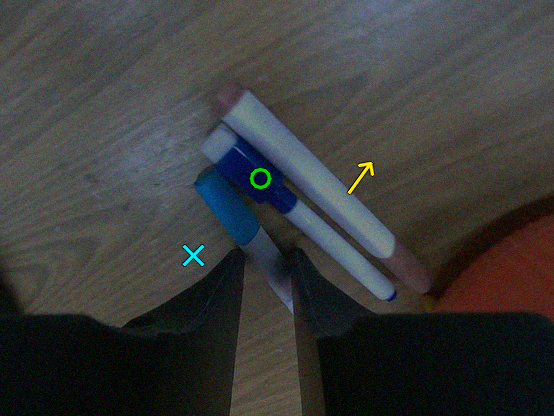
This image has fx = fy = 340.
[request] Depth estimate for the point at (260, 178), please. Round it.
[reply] 12 cm.
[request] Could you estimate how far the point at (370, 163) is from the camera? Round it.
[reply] 13 cm.
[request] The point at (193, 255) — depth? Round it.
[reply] 15 cm.
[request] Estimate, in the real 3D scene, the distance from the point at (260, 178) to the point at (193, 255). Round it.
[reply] 5 cm.
